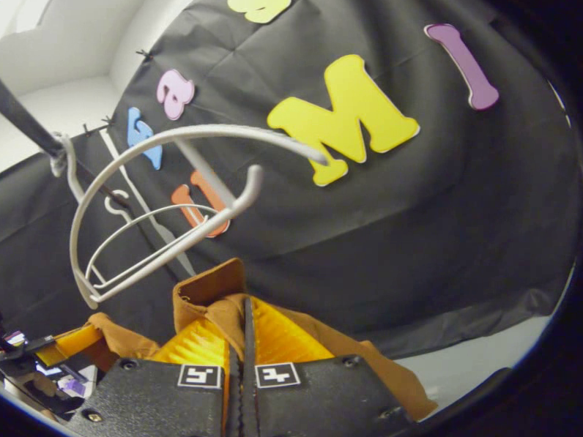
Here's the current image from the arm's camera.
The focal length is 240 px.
Operator: Is it the case that the spot at pixel (x=108, y=85) is closer to the camera than the spot at pixel (x=384, y=320)?
A. No
B. Yes
Robot: A
Operator: What distance separates the spot at pixel (x=368, y=227) from the camera?
A. 410 millimeters
B. 1033 millimeters
C. 1641 millimeters
D. 651 millimeters
Robot: D
Operator: How far is the spot at pixel (x=62, y=154) from me, looking through this camera?
A. 64 millimeters
B. 137 millimeters
Robot: B
Operator: Could you estimate how far the spot at pixel (x=350, y=45) is from the camera?
A. 428 millimeters
B. 251 millimeters
Robot: A
Operator: please estimate depth for the spot at pixel (x=244, y=109)
A. 1206 millimeters
B. 173 millimeters
C. 631 millimeters
D. 330 millimeters
Robot: C
Operator: distance the spot at pixel (x=289, y=372) and the spot at pixel (x=244, y=109)
A. 1317 millimeters
B. 726 millimeters
C. 400 millimeters
D. 2389 millimeters
Robot: B
Operator: What's the depth to the spot at pixel (x=289, y=372)?
A. 322 millimeters
B. 147 millimeters
C. 67 millimeters
D. 702 millimeters
Robot: C
